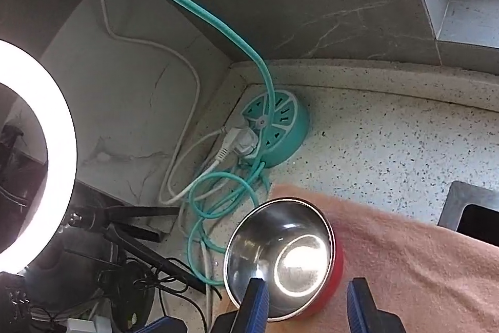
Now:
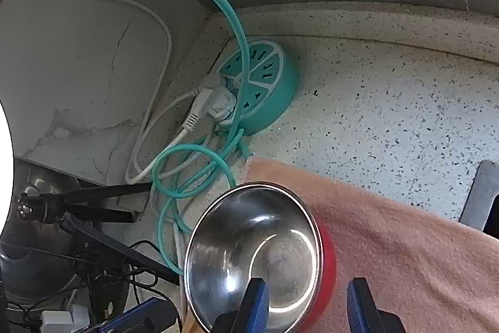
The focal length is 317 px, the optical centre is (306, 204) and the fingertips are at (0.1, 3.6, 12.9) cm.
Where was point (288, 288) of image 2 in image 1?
[303, 280]
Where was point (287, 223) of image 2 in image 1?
[307, 230]
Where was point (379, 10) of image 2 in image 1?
[374, 66]
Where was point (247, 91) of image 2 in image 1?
[268, 131]
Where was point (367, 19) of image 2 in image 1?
[364, 74]
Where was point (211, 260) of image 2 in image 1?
[247, 253]
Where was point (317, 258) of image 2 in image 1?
[329, 253]
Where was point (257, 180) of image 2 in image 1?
[283, 196]
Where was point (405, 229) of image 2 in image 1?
[395, 231]
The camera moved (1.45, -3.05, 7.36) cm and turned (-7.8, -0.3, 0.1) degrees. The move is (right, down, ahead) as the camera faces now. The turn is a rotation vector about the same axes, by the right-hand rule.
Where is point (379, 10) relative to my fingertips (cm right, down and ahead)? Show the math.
In image 1: (374, 66)
Lens distortion: too large to triangulate
Depth ≈ 24.8 cm
Right of the camera ≈ 6.8 cm
Down from the camera ≈ -18.0 cm
From the fingertips = (right, down, depth) - fingertips = (6.8, -18.0, 24.8) - (0.1, 3.6, 12.9) = (6.7, -21.6, 11.9) cm
Between the fingers? no
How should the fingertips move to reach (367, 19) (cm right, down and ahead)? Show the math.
In image 1: (364, 74)
Lens distortion: too large to triangulate
Depth ≈ 26.6 cm
Right of the camera ≈ 6.0 cm
Down from the camera ≈ -17.9 cm
From the fingertips = (right, down, depth) - fingertips = (6.0, -17.9, 26.6) - (0.1, 3.6, 12.9) = (5.9, -21.5, 13.7) cm
Between the fingers? no
